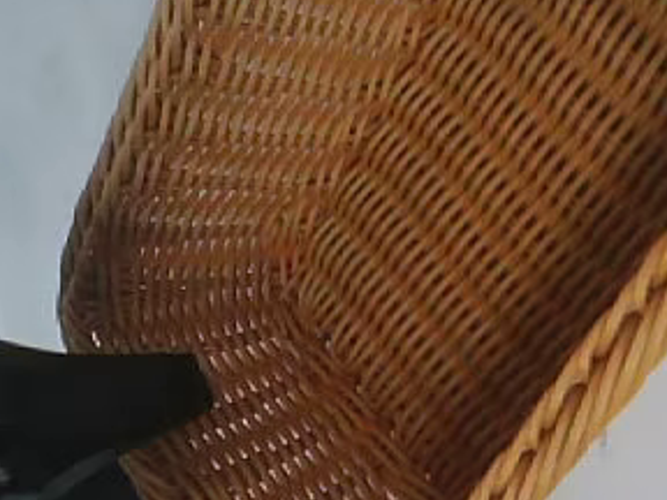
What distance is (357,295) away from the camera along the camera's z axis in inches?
15.71

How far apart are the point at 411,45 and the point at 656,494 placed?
157mm

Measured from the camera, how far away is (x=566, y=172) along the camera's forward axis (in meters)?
0.333

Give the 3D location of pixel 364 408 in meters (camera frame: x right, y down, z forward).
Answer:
(0.010, 0.052, 0.391)

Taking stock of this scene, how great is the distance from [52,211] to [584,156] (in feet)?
0.978

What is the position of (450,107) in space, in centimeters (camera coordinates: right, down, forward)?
(3.6, -4.4, 36.5)

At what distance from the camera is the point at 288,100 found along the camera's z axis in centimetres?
37.1

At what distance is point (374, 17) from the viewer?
0.366 meters

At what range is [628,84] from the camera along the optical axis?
317 mm

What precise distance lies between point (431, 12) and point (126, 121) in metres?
0.098

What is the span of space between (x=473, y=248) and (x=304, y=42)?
8.0 cm

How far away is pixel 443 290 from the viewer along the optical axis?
37.1 cm

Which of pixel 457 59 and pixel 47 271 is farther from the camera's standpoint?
pixel 47 271

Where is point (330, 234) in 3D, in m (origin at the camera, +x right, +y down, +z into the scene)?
(-0.001, -0.005, 0.407)

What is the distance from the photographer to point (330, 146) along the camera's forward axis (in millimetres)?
393

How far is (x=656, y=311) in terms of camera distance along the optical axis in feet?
0.729

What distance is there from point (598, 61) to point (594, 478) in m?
0.120

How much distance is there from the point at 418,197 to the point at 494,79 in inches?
1.87

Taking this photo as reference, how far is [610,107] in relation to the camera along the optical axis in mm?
323
